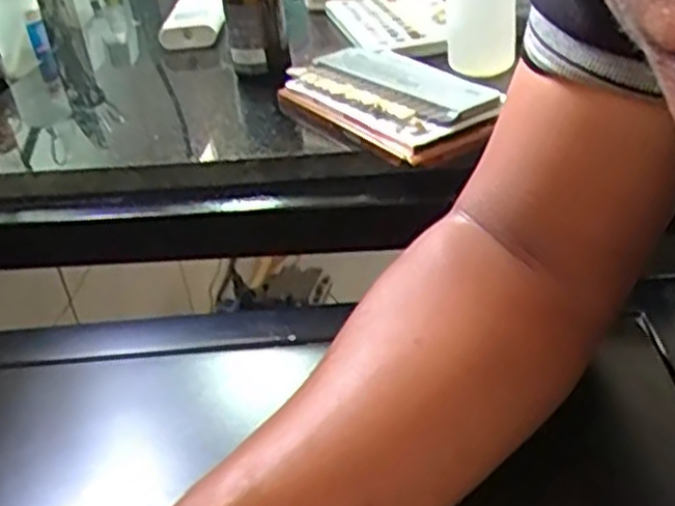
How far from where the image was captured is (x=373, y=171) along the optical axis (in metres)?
0.474

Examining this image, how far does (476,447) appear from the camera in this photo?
0.311m

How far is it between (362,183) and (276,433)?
21.0 cm

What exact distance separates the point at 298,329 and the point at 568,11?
224 mm

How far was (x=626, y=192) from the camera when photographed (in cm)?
31.4

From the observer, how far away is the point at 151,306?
4.003ft

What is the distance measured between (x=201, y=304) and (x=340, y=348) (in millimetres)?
1046

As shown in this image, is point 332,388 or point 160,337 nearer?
point 332,388

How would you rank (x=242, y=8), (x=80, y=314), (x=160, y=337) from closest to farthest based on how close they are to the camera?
(x=160, y=337), (x=242, y=8), (x=80, y=314)

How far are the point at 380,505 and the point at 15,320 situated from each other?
75.9cm

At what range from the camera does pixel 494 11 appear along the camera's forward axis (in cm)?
53.5

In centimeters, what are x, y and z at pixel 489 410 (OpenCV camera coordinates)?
(6.1, 6.3, 31.3)

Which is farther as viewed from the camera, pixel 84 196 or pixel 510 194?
pixel 84 196

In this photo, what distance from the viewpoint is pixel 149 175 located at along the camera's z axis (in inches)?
19.19

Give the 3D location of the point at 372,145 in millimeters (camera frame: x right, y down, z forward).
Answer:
(21, -62, 460)

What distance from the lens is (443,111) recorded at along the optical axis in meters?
0.455

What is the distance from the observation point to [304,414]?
311mm

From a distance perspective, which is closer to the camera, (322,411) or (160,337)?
(322,411)

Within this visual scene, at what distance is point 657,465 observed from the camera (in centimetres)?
42.9

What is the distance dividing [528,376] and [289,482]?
0.107m

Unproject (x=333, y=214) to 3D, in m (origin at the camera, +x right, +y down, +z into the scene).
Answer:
(-0.002, -0.023, 0.475)

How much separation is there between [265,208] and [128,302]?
738 mm

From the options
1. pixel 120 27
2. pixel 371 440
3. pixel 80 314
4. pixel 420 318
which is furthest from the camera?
pixel 80 314
